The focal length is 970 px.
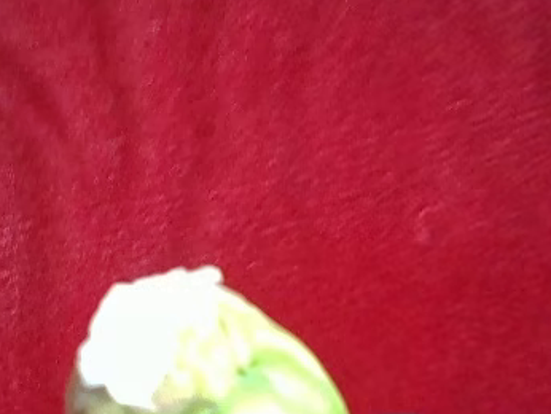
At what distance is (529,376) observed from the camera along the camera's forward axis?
25.5cm

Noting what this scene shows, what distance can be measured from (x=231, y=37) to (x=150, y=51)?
0.021m

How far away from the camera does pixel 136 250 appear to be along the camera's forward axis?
0.764 ft

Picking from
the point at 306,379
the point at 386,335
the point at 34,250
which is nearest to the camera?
the point at 306,379

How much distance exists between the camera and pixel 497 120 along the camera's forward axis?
0.261 meters

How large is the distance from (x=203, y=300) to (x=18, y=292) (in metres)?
0.142

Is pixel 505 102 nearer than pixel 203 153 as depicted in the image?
No

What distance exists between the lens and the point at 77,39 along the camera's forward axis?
0.236 metres

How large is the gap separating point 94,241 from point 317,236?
0.056 meters

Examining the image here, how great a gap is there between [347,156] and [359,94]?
1.6 centimetres

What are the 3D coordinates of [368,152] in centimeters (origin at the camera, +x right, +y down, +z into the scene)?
(2.4, -1.4, 25.1)

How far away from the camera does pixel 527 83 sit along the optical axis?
10.43 inches

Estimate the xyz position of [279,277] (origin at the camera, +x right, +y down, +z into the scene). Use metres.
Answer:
(0.001, 0.018, 0.241)

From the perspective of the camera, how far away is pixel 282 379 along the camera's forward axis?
0.089 meters

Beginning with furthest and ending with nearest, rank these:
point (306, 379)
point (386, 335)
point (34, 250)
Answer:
point (386, 335)
point (34, 250)
point (306, 379)

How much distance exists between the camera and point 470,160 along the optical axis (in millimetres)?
258

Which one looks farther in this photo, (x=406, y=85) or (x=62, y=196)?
(x=406, y=85)

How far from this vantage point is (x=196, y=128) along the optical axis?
241mm

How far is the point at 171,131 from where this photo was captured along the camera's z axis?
0.239 m

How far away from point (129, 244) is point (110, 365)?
0.487 feet

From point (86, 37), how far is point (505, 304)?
126mm

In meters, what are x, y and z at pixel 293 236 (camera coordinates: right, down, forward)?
(0.005, 0.007, 0.243)
